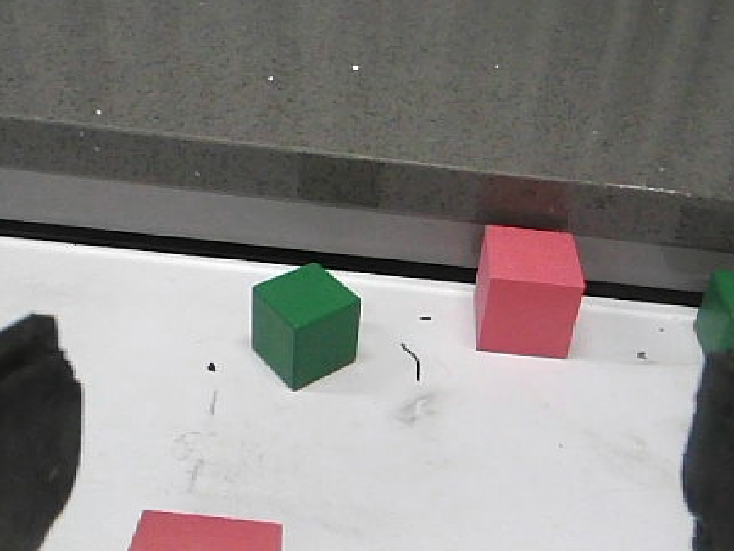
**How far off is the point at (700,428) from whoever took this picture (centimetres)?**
Maybe 10 centimetres.

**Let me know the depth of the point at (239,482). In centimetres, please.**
I'd say 45 centimetres.

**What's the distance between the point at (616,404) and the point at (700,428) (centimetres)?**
Straight line: 44 centimetres.

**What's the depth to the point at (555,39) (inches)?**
30 inches or so.

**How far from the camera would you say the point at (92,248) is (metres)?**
The point at (92,248) sits about 0.60 metres away.

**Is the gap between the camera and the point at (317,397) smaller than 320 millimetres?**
nope

